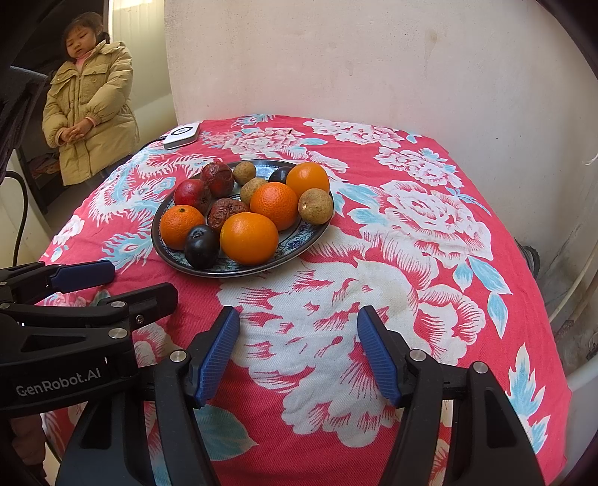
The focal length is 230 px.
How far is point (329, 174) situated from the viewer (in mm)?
238

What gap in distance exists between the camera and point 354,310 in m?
0.13

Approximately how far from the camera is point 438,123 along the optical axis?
0.34m

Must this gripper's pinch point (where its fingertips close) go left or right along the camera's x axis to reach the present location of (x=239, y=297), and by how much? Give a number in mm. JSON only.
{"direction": "left", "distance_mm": 38}

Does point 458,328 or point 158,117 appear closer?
point 458,328

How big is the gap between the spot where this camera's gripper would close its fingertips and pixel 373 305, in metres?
0.04

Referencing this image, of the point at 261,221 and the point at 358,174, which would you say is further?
the point at 358,174

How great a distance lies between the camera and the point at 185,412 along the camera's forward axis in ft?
0.16

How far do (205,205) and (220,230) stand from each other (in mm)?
49

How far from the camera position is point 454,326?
4.56 inches

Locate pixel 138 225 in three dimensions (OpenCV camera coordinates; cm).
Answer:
(-15.7, -2.6, 18.3)

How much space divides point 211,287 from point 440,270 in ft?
0.52

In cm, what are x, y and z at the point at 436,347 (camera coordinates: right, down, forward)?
(7.9, 5.6, 10.8)

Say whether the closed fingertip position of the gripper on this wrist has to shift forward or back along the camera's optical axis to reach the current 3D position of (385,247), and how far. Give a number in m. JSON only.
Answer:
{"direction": "forward", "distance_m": 0.033}

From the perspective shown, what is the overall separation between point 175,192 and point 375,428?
209 millimetres

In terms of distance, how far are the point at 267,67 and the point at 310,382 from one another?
0.46m

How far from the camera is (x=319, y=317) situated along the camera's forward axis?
4.91 inches

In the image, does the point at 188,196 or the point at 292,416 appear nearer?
the point at 292,416

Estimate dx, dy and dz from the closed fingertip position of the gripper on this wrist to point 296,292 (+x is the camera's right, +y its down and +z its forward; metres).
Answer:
(-0.003, -0.012, 0.007)

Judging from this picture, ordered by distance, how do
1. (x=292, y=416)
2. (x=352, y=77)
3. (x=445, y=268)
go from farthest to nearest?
(x=352, y=77) > (x=445, y=268) > (x=292, y=416)

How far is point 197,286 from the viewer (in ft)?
0.45

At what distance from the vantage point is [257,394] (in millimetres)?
95

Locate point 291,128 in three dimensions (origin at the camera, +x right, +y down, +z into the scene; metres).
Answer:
(-0.013, -0.207, 0.346)

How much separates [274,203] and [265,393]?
11.2cm

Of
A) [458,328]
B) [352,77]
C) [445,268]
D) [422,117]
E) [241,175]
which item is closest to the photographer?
[458,328]

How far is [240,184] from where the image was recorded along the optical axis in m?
0.21

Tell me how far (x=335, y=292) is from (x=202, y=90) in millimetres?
473
